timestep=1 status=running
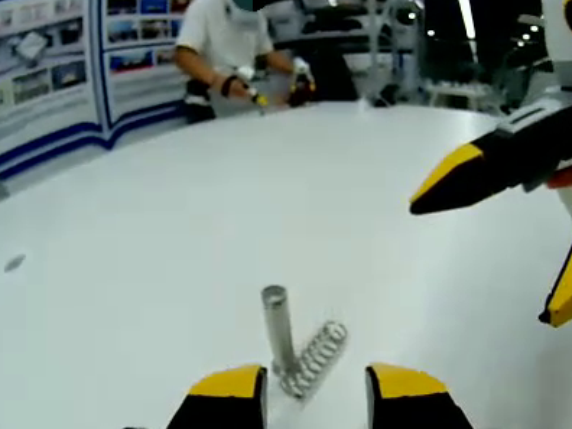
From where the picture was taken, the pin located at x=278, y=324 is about fourteen centimetres away.
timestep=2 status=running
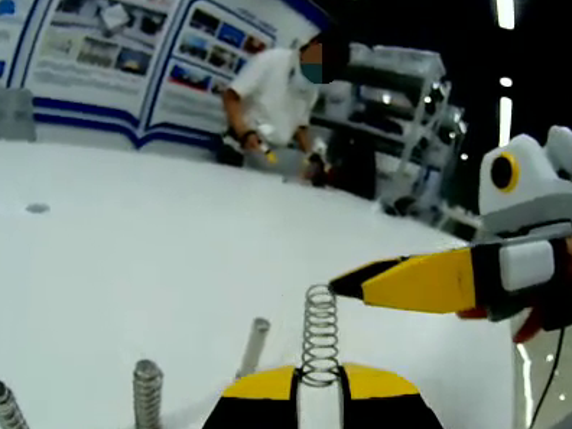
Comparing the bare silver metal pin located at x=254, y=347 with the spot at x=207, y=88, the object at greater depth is the spot at x=207, y=88.
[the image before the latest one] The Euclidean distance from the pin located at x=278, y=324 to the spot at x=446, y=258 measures eighteen centimetres.
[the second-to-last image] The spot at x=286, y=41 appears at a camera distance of two hundred twenty-five centimetres.
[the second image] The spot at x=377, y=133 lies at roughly two hundred twenty-eight centimetres from the camera.
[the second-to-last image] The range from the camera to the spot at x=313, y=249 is twenty-eight centimetres.
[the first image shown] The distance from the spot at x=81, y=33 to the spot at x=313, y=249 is two hundred twenty-five centimetres.
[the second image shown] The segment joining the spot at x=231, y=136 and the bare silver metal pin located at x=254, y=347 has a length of one hundred forty-nine centimetres.
